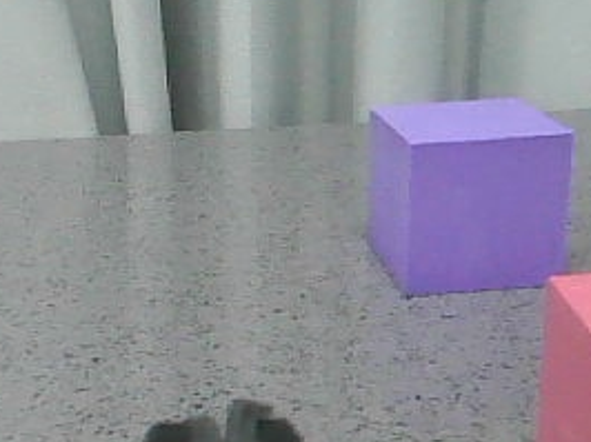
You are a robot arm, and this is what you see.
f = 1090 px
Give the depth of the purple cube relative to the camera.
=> 39.6 cm
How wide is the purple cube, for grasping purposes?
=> 7.8 cm
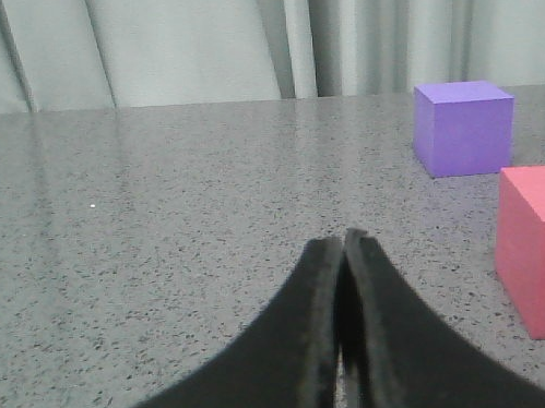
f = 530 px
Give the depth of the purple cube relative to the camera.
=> 40.1 cm
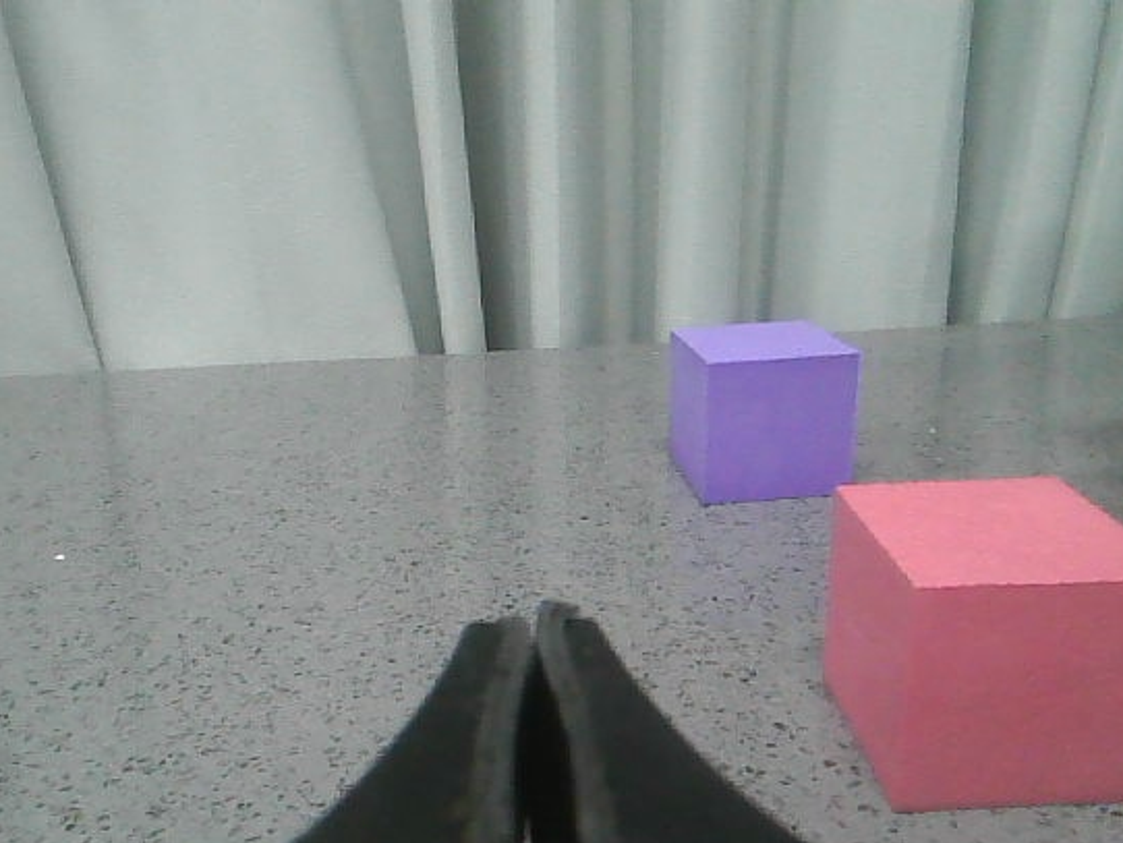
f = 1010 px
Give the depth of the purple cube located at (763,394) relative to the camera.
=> 39.7 cm
